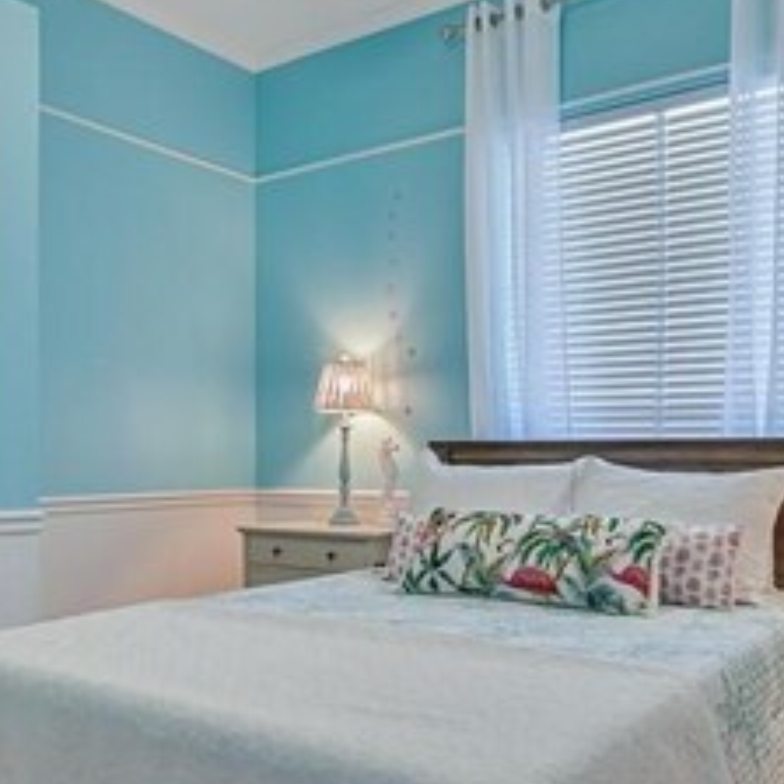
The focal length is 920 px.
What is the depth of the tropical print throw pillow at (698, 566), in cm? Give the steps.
Endpoints: (698, 524), (698, 609)
Real span ~ 22.5 cm
Apparent span = 609 - 524 = 85 px
Distance from the camera = focal length * real span / apparent span = 920 * 22.5 / 85 = 243.5 cm
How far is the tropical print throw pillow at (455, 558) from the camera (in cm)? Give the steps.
Endpoints: (403, 547), (515, 547)
Real span ~ 32.5 cm
Apparent span = 515 - 403 = 112 px
Distance from the camera = focal length * real span / apparent span = 920 * 32.5 / 112 = 267.0 cm
